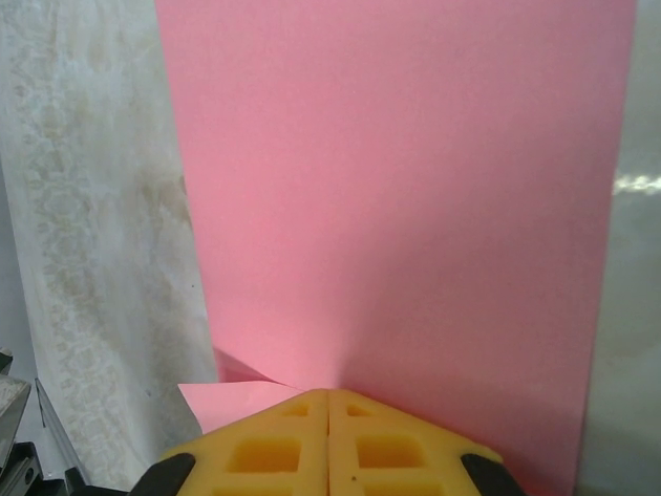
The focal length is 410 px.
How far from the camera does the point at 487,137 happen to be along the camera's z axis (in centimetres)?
6.1

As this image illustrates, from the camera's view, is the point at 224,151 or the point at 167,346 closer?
the point at 224,151

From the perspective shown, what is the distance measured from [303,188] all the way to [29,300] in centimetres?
51.7

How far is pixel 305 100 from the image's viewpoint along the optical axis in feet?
0.288

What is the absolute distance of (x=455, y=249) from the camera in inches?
2.67

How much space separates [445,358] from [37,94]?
0.324 metres

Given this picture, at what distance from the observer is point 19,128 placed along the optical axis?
34.8 cm

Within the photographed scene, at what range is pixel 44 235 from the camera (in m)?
0.340

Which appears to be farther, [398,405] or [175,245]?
[175,245]

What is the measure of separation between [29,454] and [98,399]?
0.128 m

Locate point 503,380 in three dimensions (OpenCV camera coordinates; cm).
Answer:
(2.7, 2.1, 6.5)

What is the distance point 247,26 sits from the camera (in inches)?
3.88

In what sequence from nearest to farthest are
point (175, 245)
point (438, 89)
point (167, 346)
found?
point (438, 89), point (175, 245), point (167, 346)

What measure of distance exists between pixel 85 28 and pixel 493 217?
0.673ft

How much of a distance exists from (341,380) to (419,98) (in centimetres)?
6.1

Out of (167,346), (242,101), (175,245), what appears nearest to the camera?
(242,101)

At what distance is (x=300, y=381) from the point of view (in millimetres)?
104

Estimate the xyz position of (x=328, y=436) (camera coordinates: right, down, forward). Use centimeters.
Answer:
(0.0, 3.2, 6.8)

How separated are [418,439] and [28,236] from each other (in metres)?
0.461

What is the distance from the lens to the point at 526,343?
61 millimetres

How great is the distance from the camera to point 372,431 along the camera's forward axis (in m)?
0.070

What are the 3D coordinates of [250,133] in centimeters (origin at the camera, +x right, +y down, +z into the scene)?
(-2.0, -2.9, 10.4)

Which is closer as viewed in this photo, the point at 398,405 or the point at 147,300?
the point at 398,405
